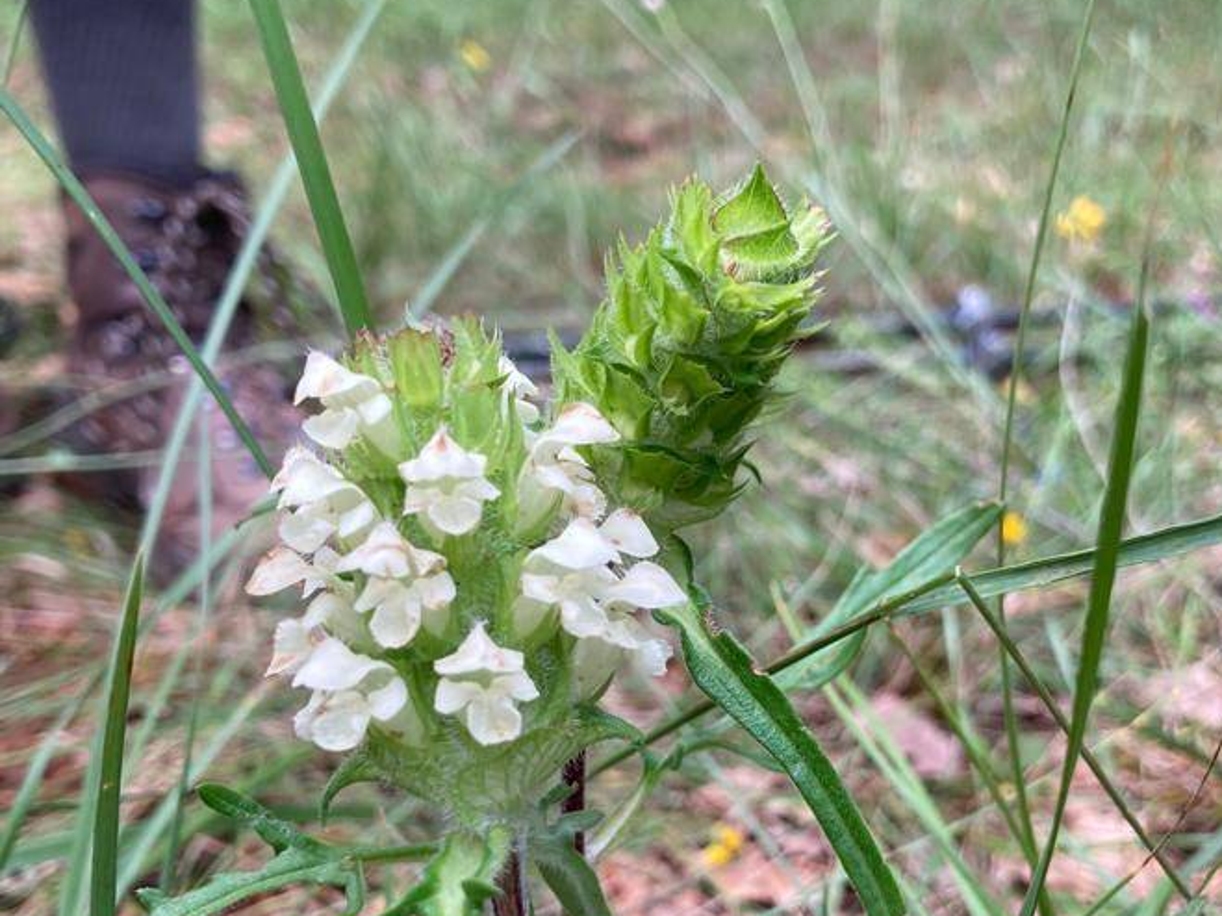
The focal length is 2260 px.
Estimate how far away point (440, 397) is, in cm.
16.2
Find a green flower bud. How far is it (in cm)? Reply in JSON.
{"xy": [696, 343], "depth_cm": 16.5}
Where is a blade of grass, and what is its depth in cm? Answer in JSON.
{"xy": [1054, 822], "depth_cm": 17.1}
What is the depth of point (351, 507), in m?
0.163
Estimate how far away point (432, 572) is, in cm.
15.9
